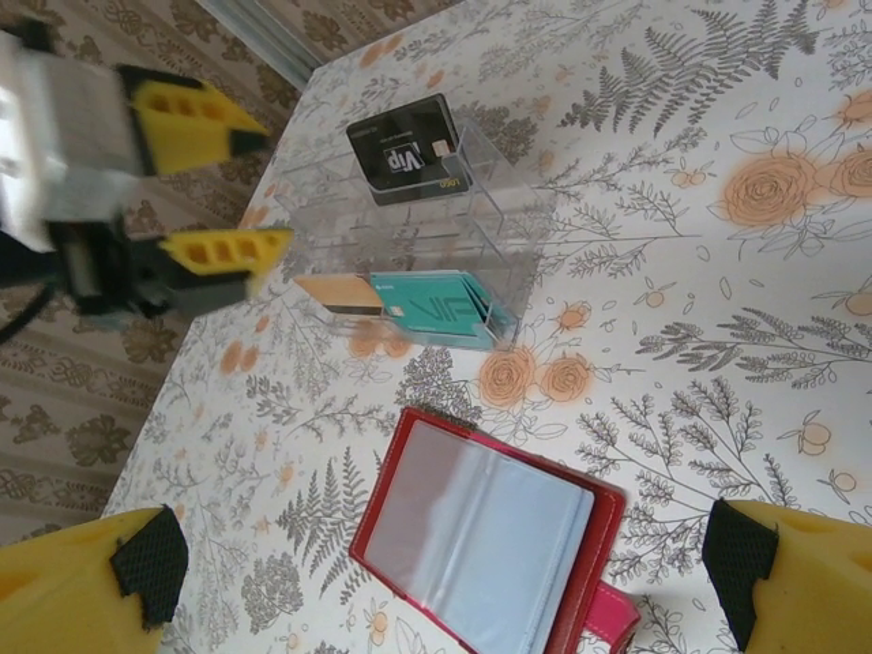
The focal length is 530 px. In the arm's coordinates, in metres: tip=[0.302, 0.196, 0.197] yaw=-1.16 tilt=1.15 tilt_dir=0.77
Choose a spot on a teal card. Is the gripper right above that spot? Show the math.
Teal card: at (429, 311)
Spot straight below the gripper: (726, 605)
Error right in the picture ≈ -0.125 m
Error up in the picture ≈ 0.182 m
Picture right, in the arm's axes = (cos(yaw), sin(yaw)) = (cos(-1.16), sin(-1.16)) = (0.399, -0.917)
Picture up, in the arm's axes = (-sin(yaw), cos(yaw)) = (0.917, 0.399)
Move = error right × picture right + error up × picture up = -0.125 × (0.399, -0.917) + 0.182 × (0.917, 0.399) = (0.117, 0.187) m
Target = tip + move = (0.302, 0.196) + (0.117, 0.187) = (0.419, 0.383) m
Length of the move = √(0.117² + 0.187²) = 0.221 m
Lined up (within 0.02 m)? 0.221 ≥ 0.02, so no
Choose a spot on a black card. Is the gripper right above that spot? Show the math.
Black card: at (409, 157)
Spot straight below the gripper: (726, 605)
Error right in the picture ≈ -0.087 m
Error up in the picture ≈ 0.246 m
Picture right, in the arm's axes = (cos(yaw), sin(yaw)) = (cos(-1.16), sin(-1.16)) = (0.399, -0.917)
Picture up, in the arm's axes = (-sin(yaw), cos(yaw)) = (0.917, 0.399)
Move = error right × picture right + error up × picture up = -0.087 × (0.399, -0.917) + 0.246 × (0.917, 0.399) = (0.191, 0.178) m
Target = tip + move = (0.302, 0.196) + (0.191, 0.178) = (0.493, 0.374) m
Length of the move = √(0.191² + 0.178²) = 0.261 m
Lined up (within 0.02 m)? 0.261 ≥ 0.02, so no
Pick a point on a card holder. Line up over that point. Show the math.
Card holder: at (484, 538)
Spot straight below the gripper: (726, 605)
Error right in the picture ≈ -0.110 m
Error up in the picture ≈ 0.040 m
Picture right, in the arm's axes = (cos(yaw), sin(yaw)) = (cos(-1.16), sin(-1.16)) = (0.399, -0.917)
Picture up, in the arm's axes = (-sin(yaw), cos(yaw)) = (0.917, 0.399)
Move = error right × picture right + error up × picture up = -0.110 × (0.399, -0.917) + 0.040 × (0.917, 0.399) = (-0.007, 0.117) m
Target = tip + move = (0.302, 0.196) + (-0.007, 0.117) = (0.295, 0.313) m
Length of the move = √((-0.007)² + 0.117²) = 0.117 m
Lined up before moving (within 0.02 m)? 0.117 ≥ 0.02, so no
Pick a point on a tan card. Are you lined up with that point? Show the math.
Tan card: at (348, 293)
Spot straight below the gripper: (726, 605)
Error right in the picture ≈ -0.196 m
Error up in the picture ≈ 0.225 m
Picture right, in the arm's axes = (cos(yaw), sin(yaw)) = (cos(-1.16), sin(-1.16)) = (0.399, -0.917)
Picture up, in the arm's axes = (-sin(yaw), cos(yaw)) = (0.917, 0.399)
Move = error right × picture right + error up × picture up = -0.196 × (0.399, -0.917) + 0.225 × (0.917, 0.399) = (0.128, 0.270) m
Target = tip + move = (0.302, 0.196) + (0.128, 0.270) = (0.430, 0.466) m
Length of the move = √(0.128² + 0.270²) = 0.299 m
Lined up (within 0.02 m)? 0.299 ≥ 0.02, so no
